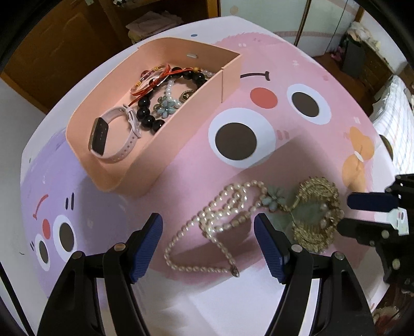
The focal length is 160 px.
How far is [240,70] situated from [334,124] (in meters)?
0.138

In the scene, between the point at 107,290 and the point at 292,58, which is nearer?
the point at 107,290

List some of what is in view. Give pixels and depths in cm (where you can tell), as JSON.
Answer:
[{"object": "gold leaf hair comb", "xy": [315, 191], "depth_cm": 12.7}, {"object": "watch", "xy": [114, 134], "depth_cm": 16.3}, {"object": "bed", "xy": [398, 123]}, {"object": "pearl necklace", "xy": [227, 192]}, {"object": "black bead bracelet", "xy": [147, 116]}, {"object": "pink box", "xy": [165, 145], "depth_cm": 12.3}]

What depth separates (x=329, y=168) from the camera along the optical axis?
135 mm

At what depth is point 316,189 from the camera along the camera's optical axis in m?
0.127

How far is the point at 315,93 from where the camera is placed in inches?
6.36

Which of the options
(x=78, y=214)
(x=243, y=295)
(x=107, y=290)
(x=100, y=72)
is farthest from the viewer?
(x=100, y=72)

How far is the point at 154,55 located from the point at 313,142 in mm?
232

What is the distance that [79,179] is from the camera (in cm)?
15.6

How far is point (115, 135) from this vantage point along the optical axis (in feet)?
0.534

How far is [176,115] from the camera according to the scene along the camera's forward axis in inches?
4.37

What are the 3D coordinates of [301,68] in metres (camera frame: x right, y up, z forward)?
(0.149, 0.168, 0.175)

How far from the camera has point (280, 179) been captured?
0.453 feet

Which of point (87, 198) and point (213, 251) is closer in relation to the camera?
point (213, 251)

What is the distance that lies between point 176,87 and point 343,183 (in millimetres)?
226

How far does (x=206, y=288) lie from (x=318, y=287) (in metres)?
0.119

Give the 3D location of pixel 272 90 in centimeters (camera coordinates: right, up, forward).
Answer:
(8.2, 10.5, 16.5)

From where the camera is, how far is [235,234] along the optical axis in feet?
0.424
